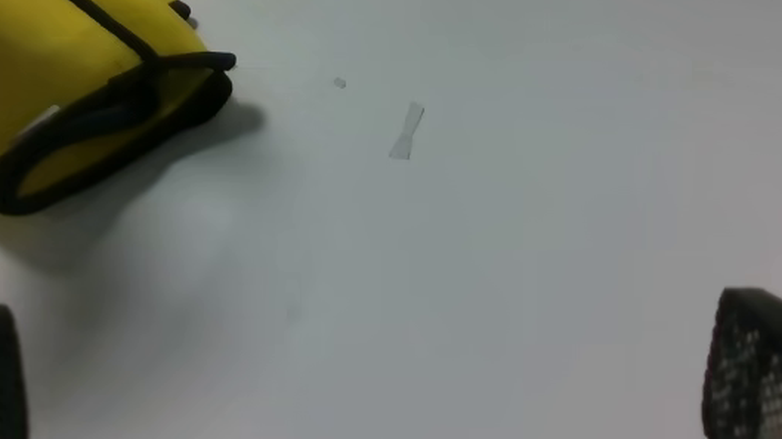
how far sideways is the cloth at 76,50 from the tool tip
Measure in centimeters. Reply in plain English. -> To line the gripper up with the cloth at 76,50, it needs to move 13.3 centimeters left.
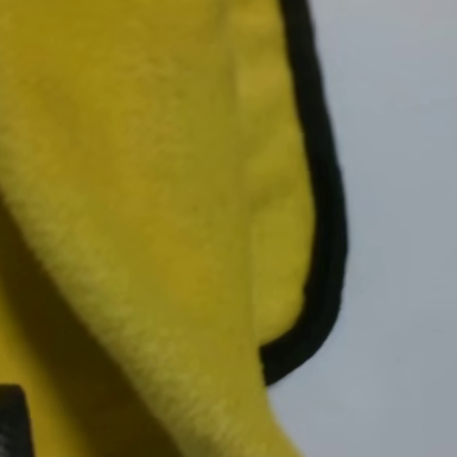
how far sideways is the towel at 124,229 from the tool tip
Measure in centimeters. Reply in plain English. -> To line the gripper up with the towel at 124,229, it needs to move 3.3 centimeters left.
